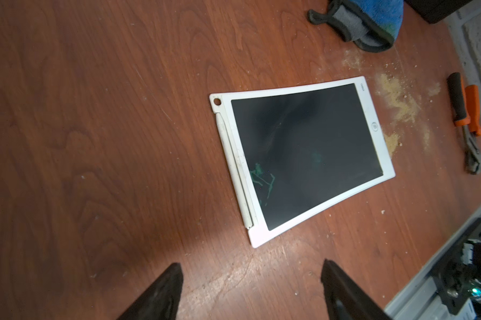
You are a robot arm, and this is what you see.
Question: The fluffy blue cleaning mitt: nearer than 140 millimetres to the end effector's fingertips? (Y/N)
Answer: N.

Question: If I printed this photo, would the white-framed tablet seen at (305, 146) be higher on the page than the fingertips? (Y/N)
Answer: Y.

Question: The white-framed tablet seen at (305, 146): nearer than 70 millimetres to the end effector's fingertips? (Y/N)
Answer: N.

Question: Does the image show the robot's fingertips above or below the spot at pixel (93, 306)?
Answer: Above.

